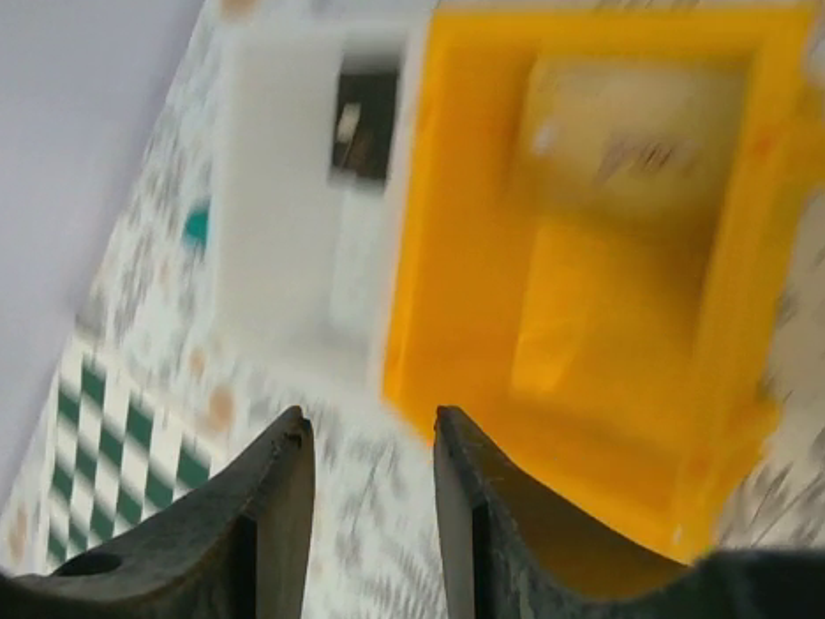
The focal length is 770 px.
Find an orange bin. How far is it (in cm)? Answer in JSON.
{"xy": [626, 408], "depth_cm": 30.4}
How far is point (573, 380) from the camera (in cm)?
31.9
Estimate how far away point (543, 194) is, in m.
0.28
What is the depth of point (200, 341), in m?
0.51
